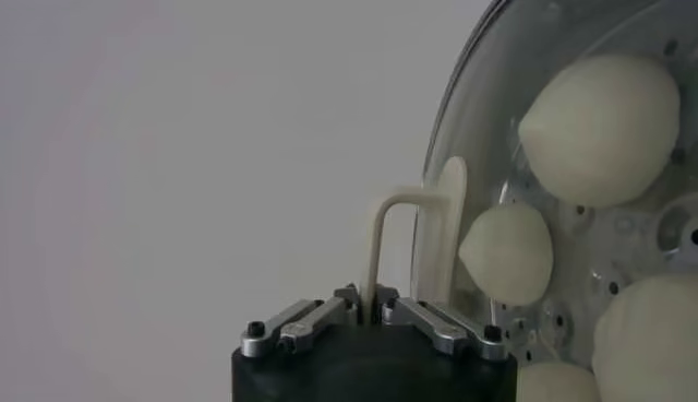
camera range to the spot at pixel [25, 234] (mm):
485
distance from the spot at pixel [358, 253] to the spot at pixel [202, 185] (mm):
231
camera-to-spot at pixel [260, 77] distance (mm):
443
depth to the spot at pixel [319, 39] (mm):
437
